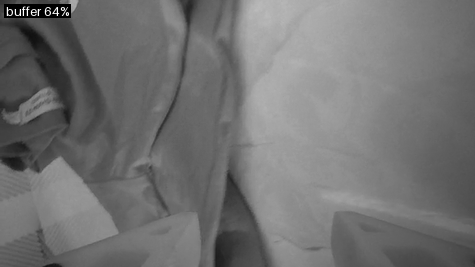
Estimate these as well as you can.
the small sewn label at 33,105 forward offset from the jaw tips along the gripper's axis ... 13.3 centimetres.
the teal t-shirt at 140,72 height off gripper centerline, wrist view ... Up by 0.2 centimetres.
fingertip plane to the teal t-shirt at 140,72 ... 12.3 centimetres.
